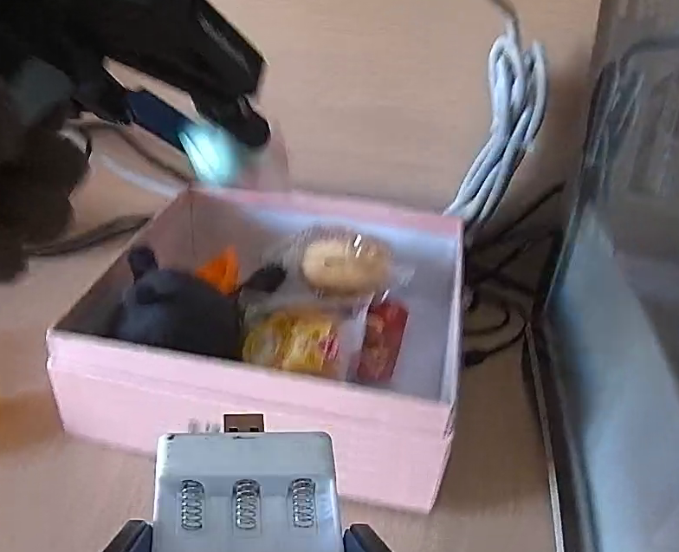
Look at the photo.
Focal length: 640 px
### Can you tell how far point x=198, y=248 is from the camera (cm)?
The camera is 51 centimetres from point x=198, y=248.

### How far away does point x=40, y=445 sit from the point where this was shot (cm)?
35 centimetres.

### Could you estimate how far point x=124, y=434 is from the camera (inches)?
It's roughly 14 inches from the lens.

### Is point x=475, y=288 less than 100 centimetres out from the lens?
yes

